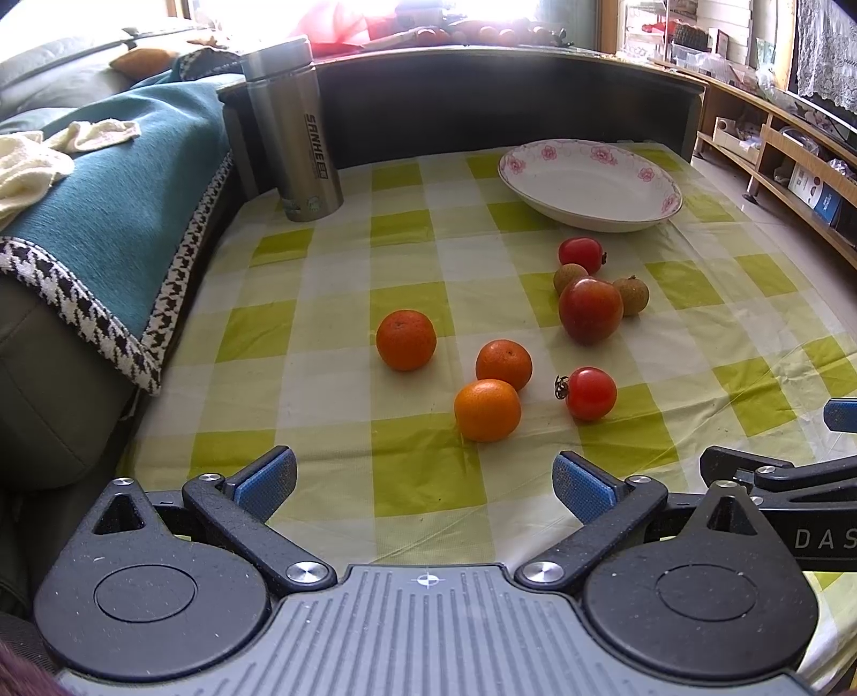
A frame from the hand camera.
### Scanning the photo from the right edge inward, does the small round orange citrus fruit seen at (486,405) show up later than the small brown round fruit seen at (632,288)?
yes

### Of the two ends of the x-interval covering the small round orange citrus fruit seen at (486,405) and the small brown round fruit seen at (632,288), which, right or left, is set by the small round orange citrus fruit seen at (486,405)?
left

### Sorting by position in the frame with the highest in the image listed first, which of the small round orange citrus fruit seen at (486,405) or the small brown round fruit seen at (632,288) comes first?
the small brown round fruit

